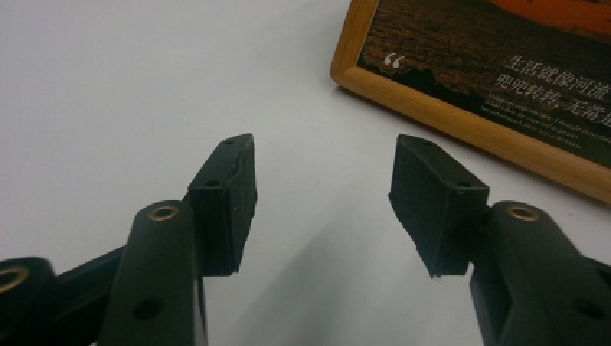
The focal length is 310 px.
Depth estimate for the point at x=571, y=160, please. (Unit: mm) 150 millimeters
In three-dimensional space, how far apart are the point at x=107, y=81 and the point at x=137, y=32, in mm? 65 millimeters
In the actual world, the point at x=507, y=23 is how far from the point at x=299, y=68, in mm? 122 millimeters
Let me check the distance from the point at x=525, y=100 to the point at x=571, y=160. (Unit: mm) 37 millimeters
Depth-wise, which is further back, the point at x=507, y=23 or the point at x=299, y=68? The point at x=299, y=68
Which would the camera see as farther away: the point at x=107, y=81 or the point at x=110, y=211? The point at x=107, y=81
